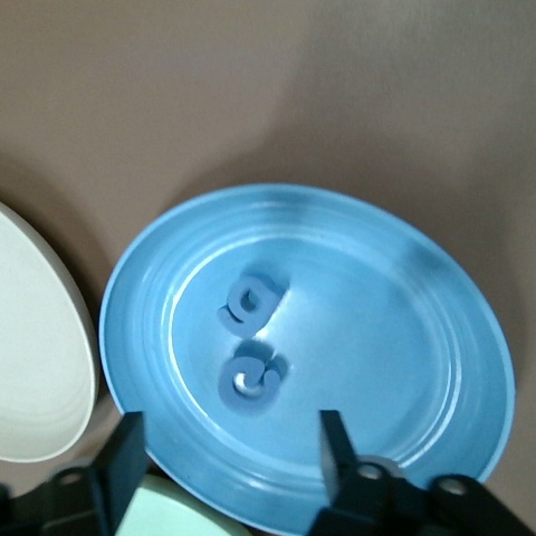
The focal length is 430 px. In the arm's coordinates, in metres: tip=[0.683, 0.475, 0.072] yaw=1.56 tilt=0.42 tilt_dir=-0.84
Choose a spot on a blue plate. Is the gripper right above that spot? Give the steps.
Blue plate: pixel (266, 306)
Spot straight below the gripper: (280, 335)
Gap right in the image ≈ -0.005 m
Gap up in the image ≈ 0.021 m
Image right, in the arm's axes = (cos(yaw), sin(yaw)) = (cos(1.56), sin(1.56)) = (0.011, 1.000)
Image up, in the arm's axes = (-sin(yaw), cos(yaw)) = (-1.000, 0.011)
Move = gap right × image right + gap up × image up = -0.005 × (0.011, 1.000) + 0.021 × (-1.000, 0.011) = (-0.021, -0.005) m
New position = tip + move = (0.683, 0.475) + (-0.021, -0.005) = (0.662, 0.470) m
Length of the move = √((-0.021)² + (-0.005)²) = 0.022 m
Lined up (within 0.02 m)? 0.022 ≥ 0.02, so no
